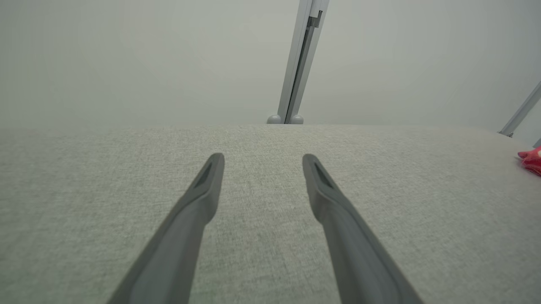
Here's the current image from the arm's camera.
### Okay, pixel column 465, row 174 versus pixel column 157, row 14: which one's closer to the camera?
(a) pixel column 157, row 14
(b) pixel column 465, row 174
b

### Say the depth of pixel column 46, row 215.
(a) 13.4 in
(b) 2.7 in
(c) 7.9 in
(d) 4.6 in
d

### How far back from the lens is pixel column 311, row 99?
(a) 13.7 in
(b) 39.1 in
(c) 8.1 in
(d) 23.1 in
d

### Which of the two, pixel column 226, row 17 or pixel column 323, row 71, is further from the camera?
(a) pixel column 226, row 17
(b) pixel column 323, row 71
b

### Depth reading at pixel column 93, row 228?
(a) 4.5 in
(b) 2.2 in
a

